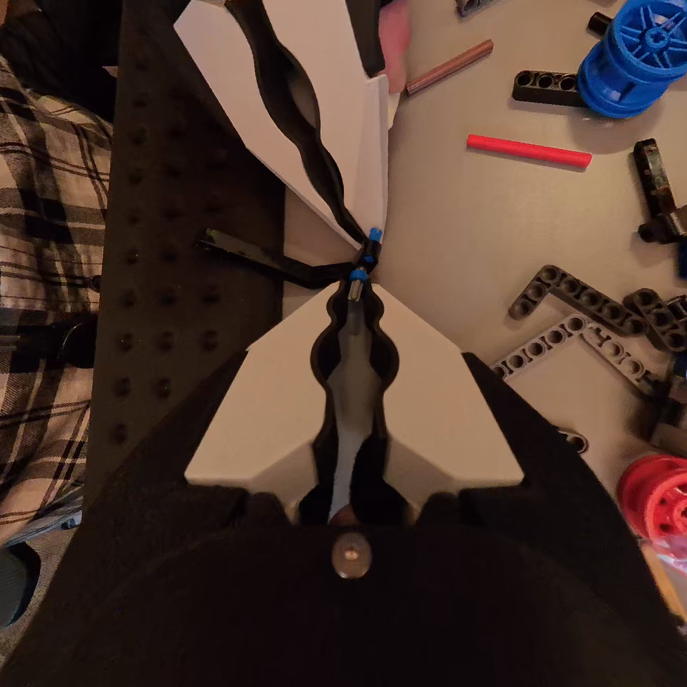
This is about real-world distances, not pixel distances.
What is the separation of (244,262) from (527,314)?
12.0cm

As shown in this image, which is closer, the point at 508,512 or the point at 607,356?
the point at 508,512

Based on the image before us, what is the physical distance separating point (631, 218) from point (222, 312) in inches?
6.63

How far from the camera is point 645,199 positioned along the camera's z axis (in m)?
0.119

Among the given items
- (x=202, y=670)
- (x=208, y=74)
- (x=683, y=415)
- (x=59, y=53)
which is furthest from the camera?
(x=59, y=53)

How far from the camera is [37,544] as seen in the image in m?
1.175

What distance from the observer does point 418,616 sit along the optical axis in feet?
0.152

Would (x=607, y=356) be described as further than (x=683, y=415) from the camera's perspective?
Yes

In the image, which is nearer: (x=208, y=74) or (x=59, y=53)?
(x=208, y=74)

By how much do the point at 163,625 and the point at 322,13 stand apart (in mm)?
138

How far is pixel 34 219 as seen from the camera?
0.586ft

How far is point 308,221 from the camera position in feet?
0.540

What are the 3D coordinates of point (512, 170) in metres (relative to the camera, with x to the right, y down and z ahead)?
(0.070, -0.072, 0.135)

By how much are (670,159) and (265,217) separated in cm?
16.3

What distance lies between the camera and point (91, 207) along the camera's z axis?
0.206 m

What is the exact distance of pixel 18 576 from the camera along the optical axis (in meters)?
0.348

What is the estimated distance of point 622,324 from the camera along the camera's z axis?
11.5 cm

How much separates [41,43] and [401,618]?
599mm

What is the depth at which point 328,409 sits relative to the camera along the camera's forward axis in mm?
78

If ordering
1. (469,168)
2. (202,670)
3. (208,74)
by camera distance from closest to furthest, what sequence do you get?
(202,670), (208,74), (469,168)

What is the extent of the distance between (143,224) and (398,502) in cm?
17.7

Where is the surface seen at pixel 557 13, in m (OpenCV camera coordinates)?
(0.090, -0.138, 0.130)

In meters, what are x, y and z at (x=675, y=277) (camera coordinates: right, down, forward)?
(0.117, -0.024, 0.116)
